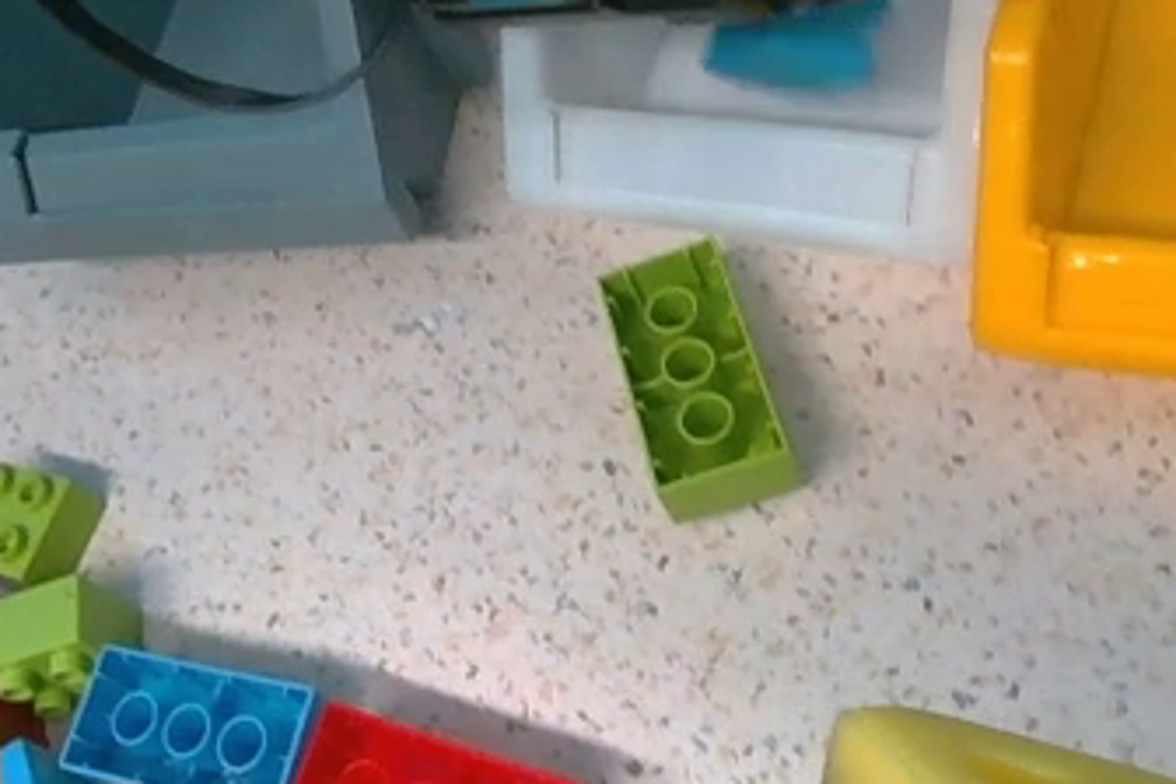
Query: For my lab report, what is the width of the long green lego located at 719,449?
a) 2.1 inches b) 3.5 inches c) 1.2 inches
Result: c)
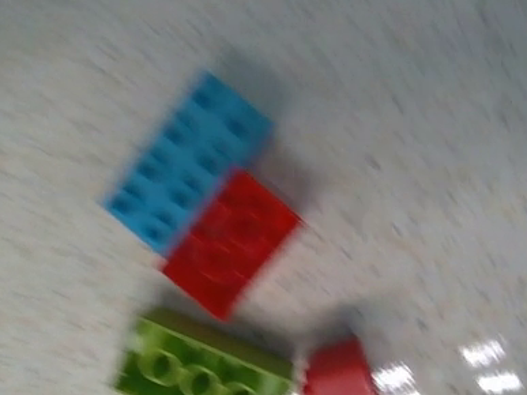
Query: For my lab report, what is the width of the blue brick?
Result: 1.2 inches
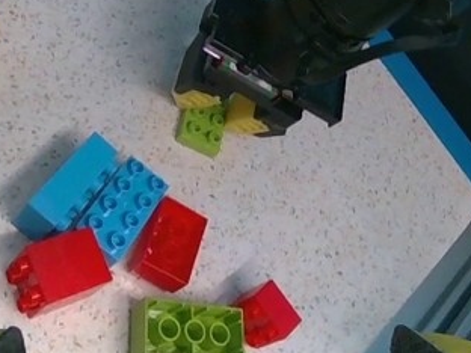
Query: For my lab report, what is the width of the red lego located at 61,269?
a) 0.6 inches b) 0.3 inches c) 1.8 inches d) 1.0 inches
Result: c)
